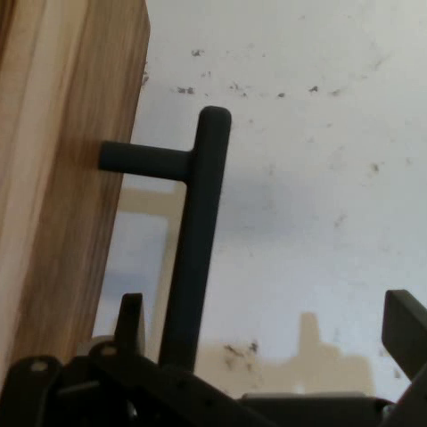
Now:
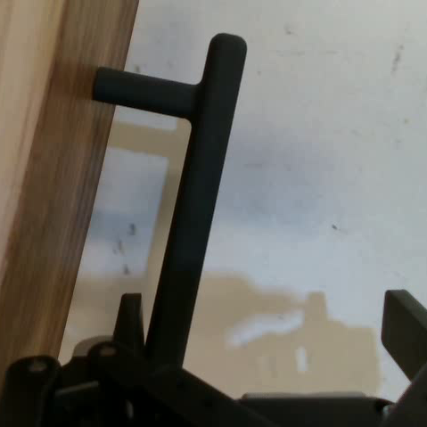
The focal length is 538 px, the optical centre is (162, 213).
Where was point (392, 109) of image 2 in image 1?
out of view
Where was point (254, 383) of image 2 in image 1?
out of view
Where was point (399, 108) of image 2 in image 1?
out of view
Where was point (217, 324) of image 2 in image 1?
out of view
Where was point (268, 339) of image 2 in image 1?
out of view
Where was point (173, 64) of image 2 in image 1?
[414, 160]
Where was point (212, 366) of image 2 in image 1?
out of view
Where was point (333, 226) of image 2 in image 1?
out of view
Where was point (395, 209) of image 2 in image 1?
out of view
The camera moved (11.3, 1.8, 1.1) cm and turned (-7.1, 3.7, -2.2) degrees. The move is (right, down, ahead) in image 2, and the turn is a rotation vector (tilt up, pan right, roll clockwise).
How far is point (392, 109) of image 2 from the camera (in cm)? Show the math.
Same point in image 1: out of view, so can't triangulate
Depth: about 27.4 cm
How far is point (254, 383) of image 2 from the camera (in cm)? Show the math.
Same point in image 1: out of view, so can't triangulate
Depth: about 26.0 cm
